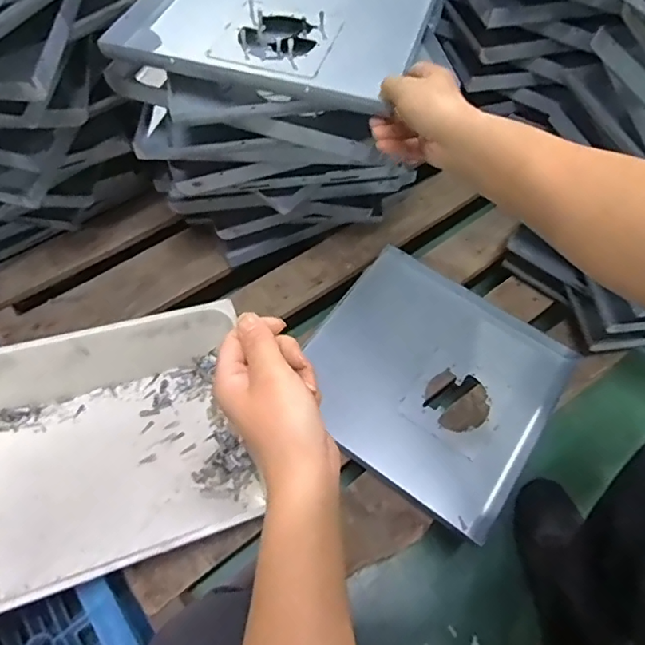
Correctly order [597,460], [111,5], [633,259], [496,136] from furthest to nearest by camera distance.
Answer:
[597,460] → [111,5] → [496,136] → [633,259]

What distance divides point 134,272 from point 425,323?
1.531 ft

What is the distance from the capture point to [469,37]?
77.2 cm

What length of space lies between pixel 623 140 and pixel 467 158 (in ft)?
1.10

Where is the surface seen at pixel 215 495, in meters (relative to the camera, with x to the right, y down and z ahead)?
(-0.136, 0.221, 0.653)

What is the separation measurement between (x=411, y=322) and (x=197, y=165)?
0.39 meters

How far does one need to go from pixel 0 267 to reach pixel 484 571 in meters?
0.86

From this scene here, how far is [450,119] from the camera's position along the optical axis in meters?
0.44

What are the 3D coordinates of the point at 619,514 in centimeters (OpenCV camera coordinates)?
(30.0, 19.4, 51.7)

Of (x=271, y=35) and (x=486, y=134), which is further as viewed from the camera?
(x=271, y=35)

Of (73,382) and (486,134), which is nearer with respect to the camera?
(486,134)

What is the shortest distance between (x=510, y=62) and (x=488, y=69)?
37 millimetres

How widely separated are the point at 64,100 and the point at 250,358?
0.44 meters

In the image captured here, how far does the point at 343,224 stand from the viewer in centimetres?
82.3

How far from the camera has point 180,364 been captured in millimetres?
737

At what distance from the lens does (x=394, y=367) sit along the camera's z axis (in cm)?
78.8

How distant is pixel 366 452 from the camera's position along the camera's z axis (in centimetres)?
74.0

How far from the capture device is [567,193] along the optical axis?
1.240ft

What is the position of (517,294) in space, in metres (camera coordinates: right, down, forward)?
(0.320, -0.046, 0.839)

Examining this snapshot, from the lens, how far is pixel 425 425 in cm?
73.3

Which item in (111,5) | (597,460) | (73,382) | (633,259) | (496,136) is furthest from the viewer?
(597,460)

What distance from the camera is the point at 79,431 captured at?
67.0 cm

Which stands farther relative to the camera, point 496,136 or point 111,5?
point 111,5
